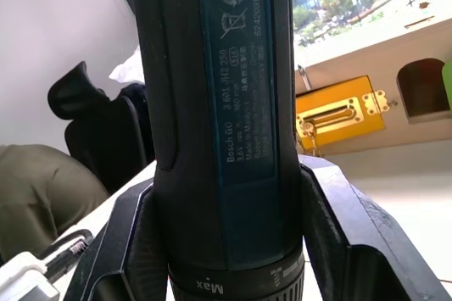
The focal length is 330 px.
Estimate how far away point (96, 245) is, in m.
0.069
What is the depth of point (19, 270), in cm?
15.4
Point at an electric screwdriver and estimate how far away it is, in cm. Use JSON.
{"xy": [214, 23], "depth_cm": 6.3}
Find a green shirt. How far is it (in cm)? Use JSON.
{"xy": [39, 192], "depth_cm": 84.6}
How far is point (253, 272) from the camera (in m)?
0.079
